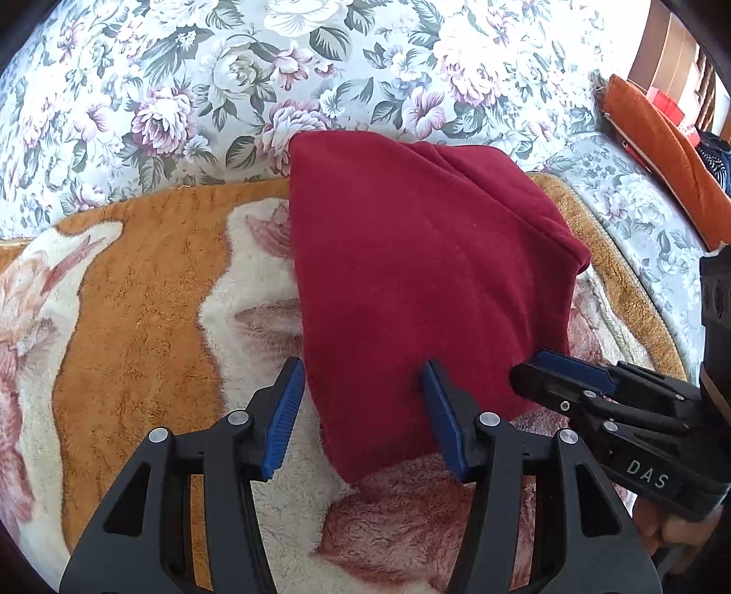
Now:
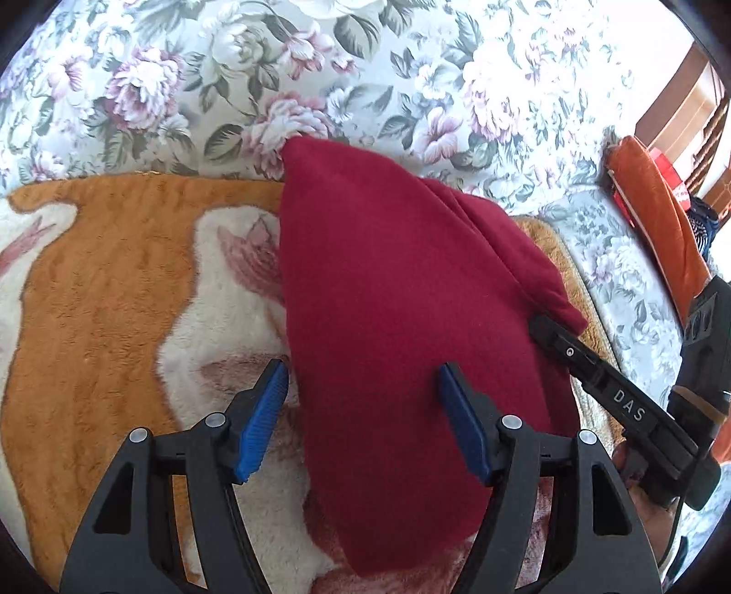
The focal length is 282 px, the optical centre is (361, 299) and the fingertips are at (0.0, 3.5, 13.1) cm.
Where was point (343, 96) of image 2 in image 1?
[332, 94]
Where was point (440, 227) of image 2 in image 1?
[427, 181]
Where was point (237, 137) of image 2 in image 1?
[251, 146]
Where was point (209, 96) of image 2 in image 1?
[220, 117]
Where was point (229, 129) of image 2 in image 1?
[243, 140]
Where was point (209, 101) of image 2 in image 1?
[222, 120]
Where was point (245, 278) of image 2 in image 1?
[271, 248]
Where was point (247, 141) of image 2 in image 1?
[260, 147]
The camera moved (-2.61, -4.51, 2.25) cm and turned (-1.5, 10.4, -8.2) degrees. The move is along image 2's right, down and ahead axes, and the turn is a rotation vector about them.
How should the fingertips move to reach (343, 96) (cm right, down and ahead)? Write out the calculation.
Match in image 1: (332, 94)
Lens distortion: too large to triangulate
Estimated depth ≈ 20.8 cm
Right of the camera ≈ -1.7 cm
Down from the camera ≈ -18.5 cm
Offset = (right, down, depth) - fingertips = (-1.7, -18.5, 20.8) - (0.0, 3.5, 13.1) = (-1.7, -22.0, 7.7) cm
If I closed now, would that point be between the fingertips? no
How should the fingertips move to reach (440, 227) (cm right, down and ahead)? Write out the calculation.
Match in image 1: (427, 181)
Lens distortion: small
Without the rotation = (427, 181) rotated by (1.5, -10.4, 8.2) degrees = (391, 183)
Shift in x = 391 - 440 = -49 px
Pixels from centre = 391 - 361 = 30 px
Depth = (focal length · move right - pixels from centre · move ahead) / shift = (282 · (-2.61) - 30 · 2.25) / (-49) = (-736.02 - 67.5) / (-49) = -803.52 / (-49) = 16.4 cm
Right of the camera ≈ 4.8 cm
Down from the camera ≈ -4.4 cm
Offset = (right, down, depth) - fingertips = (4.8, -4.4, 16.4) - (0.0, 3.5, 13.1) = (4.8, -7.9, 3.3) cm
If I closed now, would that point be between the fingertips? no
